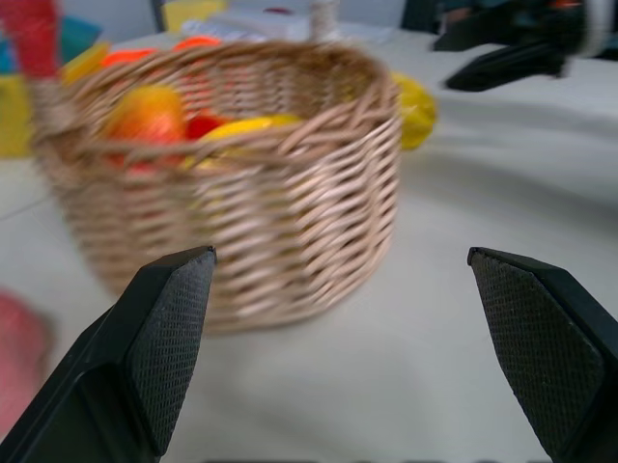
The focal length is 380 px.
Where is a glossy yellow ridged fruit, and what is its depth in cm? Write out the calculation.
Position in the image: (419, 111)
Opposite edges: (412, 78), (421, 143)
Size in the image = √((421 − 412)² + (143 − 78)²) = 66 px
Physical size ≈ 6.0 cm
Distance = focal length × physical size ÷ size in the image = 380 × 6.0 ÷ 66 = 34.5 cm
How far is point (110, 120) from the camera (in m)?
0.238
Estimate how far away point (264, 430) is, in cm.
16.2
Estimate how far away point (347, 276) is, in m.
0.202
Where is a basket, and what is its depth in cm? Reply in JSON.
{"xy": [293, 202], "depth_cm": 15.9}
